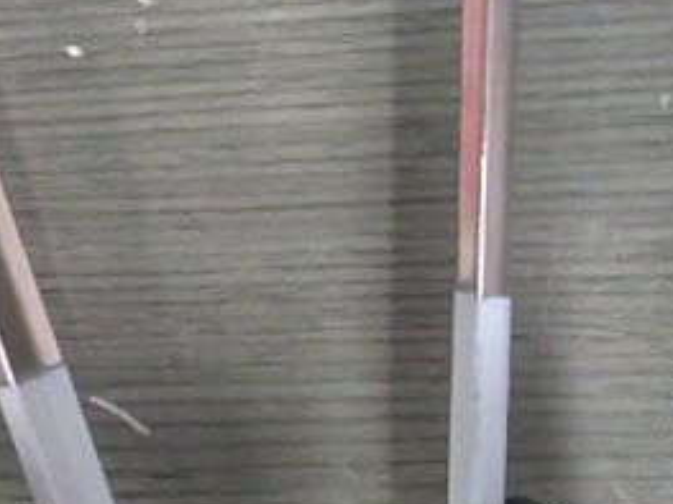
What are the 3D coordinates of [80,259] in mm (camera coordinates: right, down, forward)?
(-36, 1, 154)

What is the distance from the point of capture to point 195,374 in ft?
0.502

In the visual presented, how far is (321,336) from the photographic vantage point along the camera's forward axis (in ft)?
0.502

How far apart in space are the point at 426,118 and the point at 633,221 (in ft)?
0.100

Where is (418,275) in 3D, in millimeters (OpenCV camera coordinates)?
(11, 3, 153)

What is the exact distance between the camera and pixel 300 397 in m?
0.153

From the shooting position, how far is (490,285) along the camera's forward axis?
15.1 centimetres

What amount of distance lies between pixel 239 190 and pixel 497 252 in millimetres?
36

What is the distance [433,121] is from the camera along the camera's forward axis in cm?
15.3

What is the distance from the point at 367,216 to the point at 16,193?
4.9 cm

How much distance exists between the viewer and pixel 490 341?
0.149 metres

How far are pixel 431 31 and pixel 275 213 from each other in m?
0.031

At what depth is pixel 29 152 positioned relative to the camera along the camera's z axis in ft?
0.506

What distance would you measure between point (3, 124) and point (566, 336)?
8.3cm

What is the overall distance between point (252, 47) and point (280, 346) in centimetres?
4.1

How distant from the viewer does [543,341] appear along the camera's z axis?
15.2cm

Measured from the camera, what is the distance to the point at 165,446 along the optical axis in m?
0.153

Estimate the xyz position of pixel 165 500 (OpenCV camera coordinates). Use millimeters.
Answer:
(-24, 35, 153)
